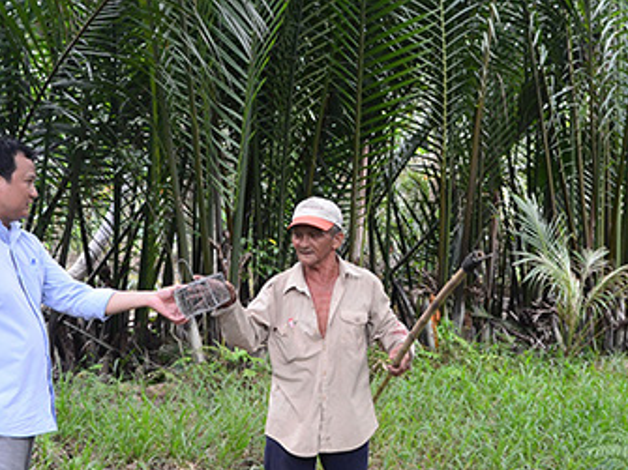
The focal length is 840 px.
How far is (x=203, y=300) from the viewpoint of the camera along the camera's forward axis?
97.5 inches

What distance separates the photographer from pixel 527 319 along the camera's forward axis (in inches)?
275

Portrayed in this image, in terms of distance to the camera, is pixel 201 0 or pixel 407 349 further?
pixel 201 0

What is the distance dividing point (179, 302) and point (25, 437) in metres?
0.59

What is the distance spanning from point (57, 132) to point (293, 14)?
1756 millimetres

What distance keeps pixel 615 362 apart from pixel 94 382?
3.54 m

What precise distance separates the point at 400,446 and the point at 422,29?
9.12ft

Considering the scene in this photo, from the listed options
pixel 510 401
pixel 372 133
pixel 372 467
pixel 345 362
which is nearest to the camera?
pixel 345 362

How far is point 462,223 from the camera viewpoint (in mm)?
6307

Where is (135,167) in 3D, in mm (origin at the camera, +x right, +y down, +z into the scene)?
(-1159, -439, 5415)

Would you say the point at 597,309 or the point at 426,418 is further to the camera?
the point at 597,309

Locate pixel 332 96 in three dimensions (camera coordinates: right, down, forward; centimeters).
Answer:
(13, -98, 601)

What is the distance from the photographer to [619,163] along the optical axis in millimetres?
6477

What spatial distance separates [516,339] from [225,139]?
2.97 meters

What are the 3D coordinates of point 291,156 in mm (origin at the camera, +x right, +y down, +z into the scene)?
(-164, -557, 5990)

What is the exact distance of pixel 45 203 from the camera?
564 centimetres

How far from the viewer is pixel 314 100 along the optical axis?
19.2 ft

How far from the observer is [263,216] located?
5891 mm

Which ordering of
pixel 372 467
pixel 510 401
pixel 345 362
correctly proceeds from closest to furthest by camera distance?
pixel 345 362
pixel 372 467
pixel 510 401

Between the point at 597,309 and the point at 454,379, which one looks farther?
the point at 597,309

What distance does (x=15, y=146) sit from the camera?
233 centimetres

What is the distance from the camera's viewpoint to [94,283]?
6235mm

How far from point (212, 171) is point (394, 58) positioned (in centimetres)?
161
